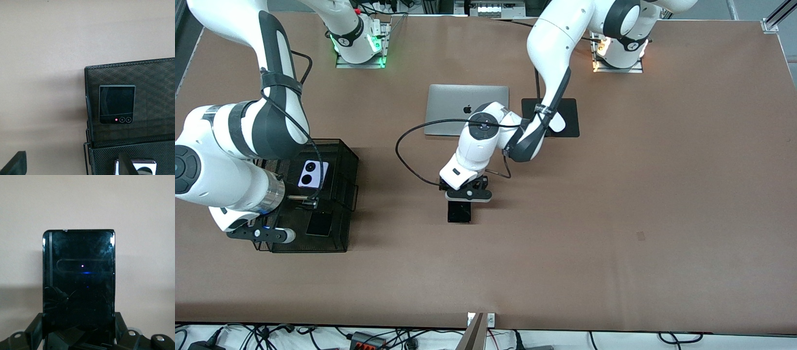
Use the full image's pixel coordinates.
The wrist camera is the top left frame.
**Question:** how wide would u say the black flip phone at (116, 104) is
[centimeters] Reply in plain English.
**Answer:** The estimated width of the black flip phone at (116, 104) is 7.0cm.

**Question:** Report the depth value at the black flip phone at (116, 104). [centimeters] Reply in plain English.
**Answer:** The camera sees the black flip phone at (116, 104) at a depth of 32.3cm.

